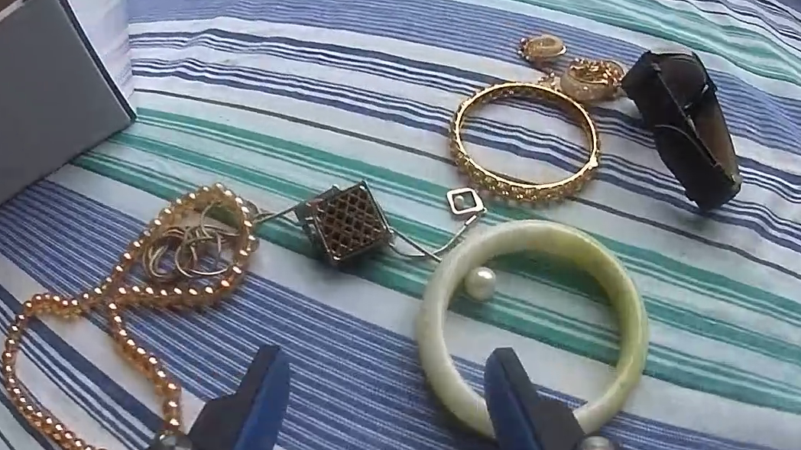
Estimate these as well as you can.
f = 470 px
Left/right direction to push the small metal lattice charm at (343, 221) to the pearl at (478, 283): right.
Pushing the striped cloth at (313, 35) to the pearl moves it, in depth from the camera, closer
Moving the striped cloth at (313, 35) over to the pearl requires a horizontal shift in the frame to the right.
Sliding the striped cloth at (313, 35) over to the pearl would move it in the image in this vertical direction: down.
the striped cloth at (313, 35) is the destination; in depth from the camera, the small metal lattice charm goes farther
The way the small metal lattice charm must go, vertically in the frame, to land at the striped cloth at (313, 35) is up.
